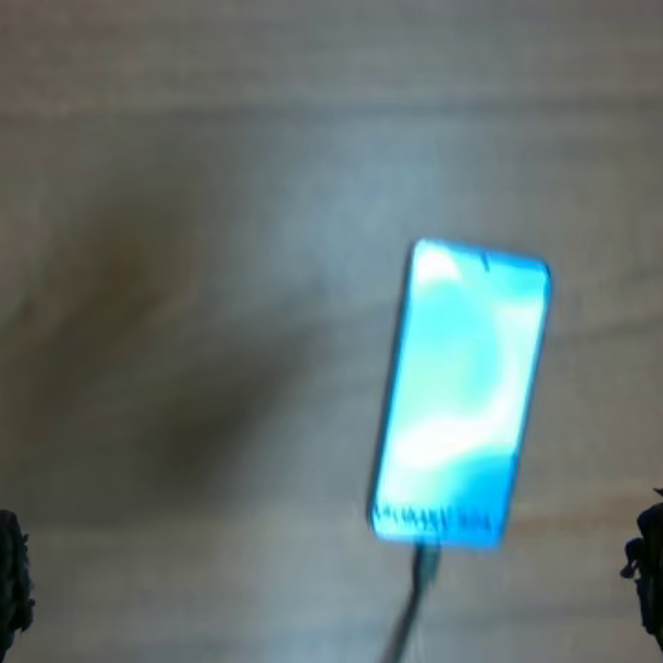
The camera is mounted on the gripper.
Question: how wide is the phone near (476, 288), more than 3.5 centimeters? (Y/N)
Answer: Y

